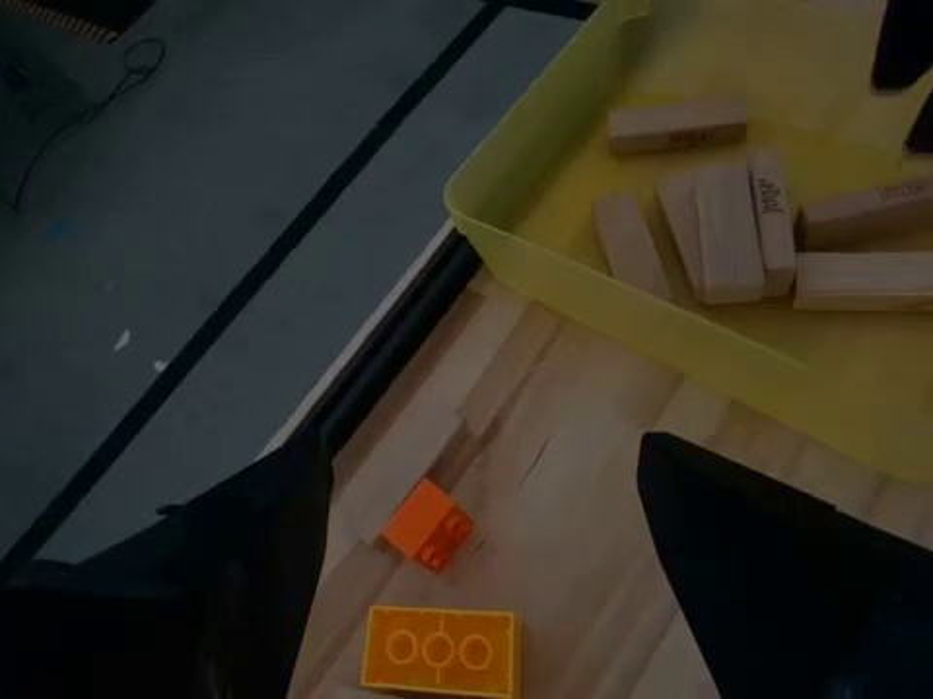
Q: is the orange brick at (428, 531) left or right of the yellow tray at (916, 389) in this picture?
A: left
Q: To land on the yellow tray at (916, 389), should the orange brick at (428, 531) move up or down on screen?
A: up
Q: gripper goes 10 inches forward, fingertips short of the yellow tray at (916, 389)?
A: no
